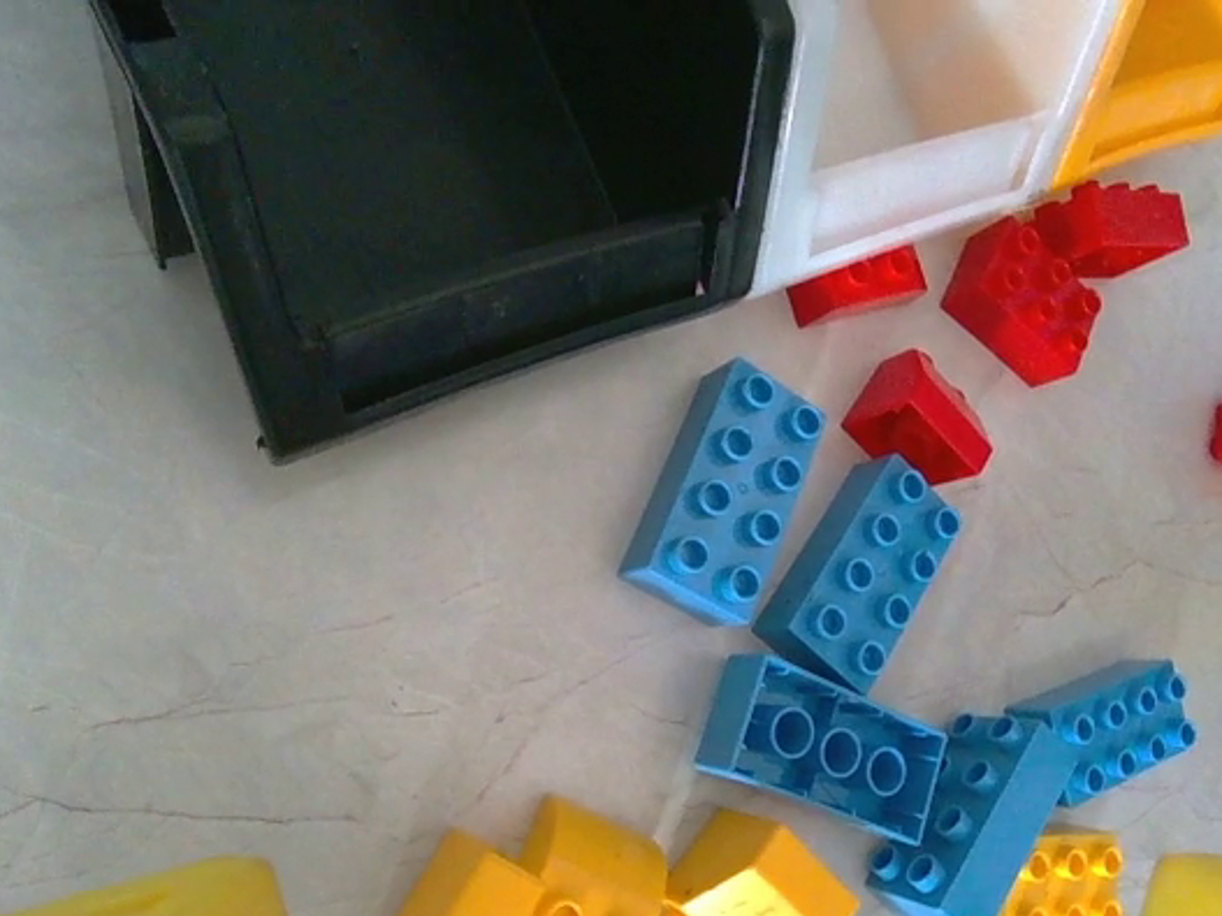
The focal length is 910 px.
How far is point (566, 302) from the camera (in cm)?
19.8
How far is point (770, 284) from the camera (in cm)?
23.1
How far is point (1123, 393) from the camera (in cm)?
34.2
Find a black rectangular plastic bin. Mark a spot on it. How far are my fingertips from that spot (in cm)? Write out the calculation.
Where the fingertips would meet: pixel (713, 904), depth ≈ 9.3 cm
Black rectangular plastic bin: pixel (432, 195), depth ≈ 22.2 cm
Ahead = object depth - fingertip depth = 22.2 - 9.3 = 12.9 cm
Right of the fingertips ≈ -6.8 cm
Down from the fingertips ≈ -12.4 cm
Straight-line distance = √(ahead² + right² + down²) = √(12.9² + (-6.8)² + (-12.4)²) = 19.1 cm
